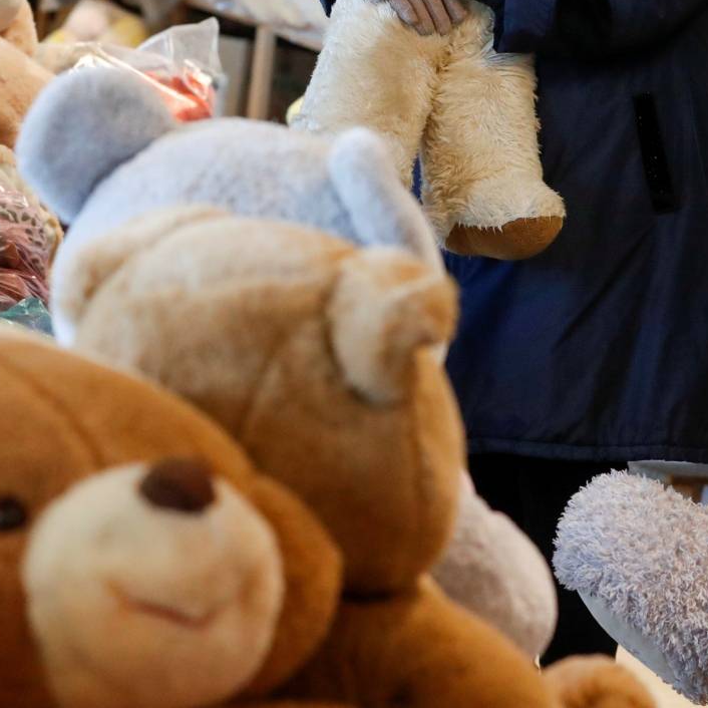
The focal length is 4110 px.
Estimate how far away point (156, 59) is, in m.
6.801
